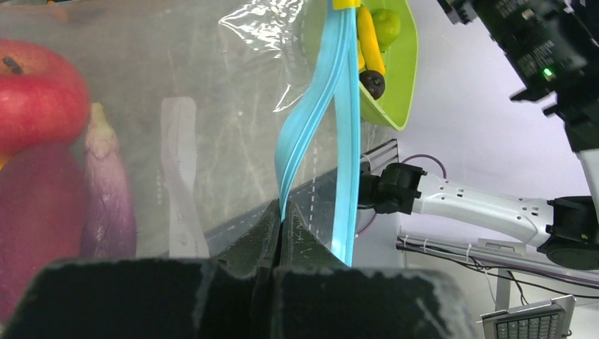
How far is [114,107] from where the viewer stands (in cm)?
28.8

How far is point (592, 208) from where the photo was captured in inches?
16.48

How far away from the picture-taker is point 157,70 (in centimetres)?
31.8

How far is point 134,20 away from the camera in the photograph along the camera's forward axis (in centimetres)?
29.8

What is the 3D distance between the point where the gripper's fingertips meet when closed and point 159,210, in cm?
23.2

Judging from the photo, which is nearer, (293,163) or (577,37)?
(293,163)

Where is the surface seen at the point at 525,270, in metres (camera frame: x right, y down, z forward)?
(0.544, 0.239, 0.724)

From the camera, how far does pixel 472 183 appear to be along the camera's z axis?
744mm

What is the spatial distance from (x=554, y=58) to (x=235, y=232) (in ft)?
1.270

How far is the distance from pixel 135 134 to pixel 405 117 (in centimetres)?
55.8

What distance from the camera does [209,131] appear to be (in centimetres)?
37.3

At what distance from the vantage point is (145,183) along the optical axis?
0.315 meters

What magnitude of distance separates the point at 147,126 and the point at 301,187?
27.4 centimetres

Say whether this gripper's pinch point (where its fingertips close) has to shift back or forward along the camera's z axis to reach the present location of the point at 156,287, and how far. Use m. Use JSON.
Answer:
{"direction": "back", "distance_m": 0.117}

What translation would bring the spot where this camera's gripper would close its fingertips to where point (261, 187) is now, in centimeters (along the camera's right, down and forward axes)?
(-4.8, 0.6, 29.7)

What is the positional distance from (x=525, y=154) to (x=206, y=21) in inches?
27.19

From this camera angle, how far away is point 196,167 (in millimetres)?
361

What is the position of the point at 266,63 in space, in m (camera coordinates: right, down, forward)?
(-0.047, -0.157, 0.443)

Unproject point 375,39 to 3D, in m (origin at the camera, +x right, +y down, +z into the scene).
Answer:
(0.160, -0.277, 0.635)

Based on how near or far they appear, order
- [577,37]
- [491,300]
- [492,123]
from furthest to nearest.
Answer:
[491,300], [492,123], [577,37]

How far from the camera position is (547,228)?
0.439 meters

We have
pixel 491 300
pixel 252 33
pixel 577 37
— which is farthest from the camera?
pixel 491 300

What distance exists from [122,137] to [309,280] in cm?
31.8

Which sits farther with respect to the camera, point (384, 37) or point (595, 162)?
point (384, 37)

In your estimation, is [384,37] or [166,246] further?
[384,37]

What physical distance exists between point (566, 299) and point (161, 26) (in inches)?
32.28

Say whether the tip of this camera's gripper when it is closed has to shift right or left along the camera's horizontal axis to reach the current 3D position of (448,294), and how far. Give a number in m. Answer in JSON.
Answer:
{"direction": "right", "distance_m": 0.022}
